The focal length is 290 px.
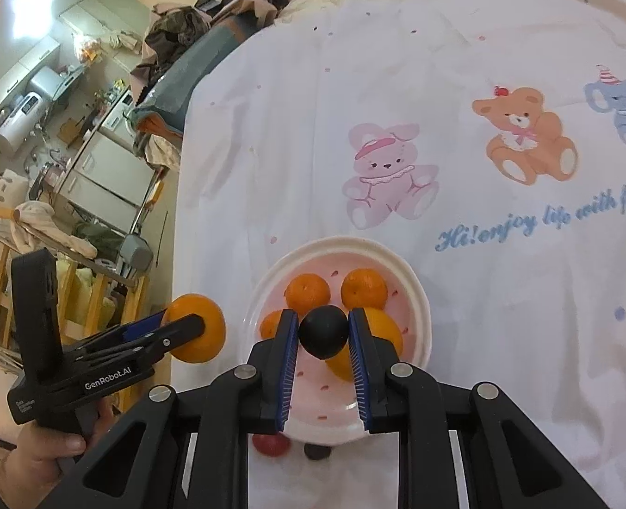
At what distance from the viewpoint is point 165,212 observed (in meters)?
1.95

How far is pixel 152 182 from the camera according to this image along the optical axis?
2.36 metres

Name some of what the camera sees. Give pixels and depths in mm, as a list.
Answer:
- small dark round fruit (324, 332): 118 mm
- plate (420, 308): 215 mm

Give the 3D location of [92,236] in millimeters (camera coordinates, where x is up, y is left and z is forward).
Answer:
(122, 1767, 1777)

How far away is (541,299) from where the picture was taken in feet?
0.55

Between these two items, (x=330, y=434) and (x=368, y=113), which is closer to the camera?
(x=330, y=434)

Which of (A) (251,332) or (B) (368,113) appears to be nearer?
(A) (251,332)

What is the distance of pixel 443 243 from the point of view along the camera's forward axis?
23.5cm

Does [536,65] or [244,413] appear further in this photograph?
[536,65]

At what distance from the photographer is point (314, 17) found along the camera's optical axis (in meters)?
0.55

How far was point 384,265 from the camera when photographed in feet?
0.83

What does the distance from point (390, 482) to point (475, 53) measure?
51.0cm

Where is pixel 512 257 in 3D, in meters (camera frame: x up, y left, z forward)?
(-0.004, -0.163, 0.192)

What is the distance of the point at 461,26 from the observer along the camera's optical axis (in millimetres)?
309

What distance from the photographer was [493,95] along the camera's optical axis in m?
0.25

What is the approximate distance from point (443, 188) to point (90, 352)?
1.164 feet

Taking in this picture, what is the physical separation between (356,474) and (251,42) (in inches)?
32.80

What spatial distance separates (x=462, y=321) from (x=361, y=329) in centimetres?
14.2
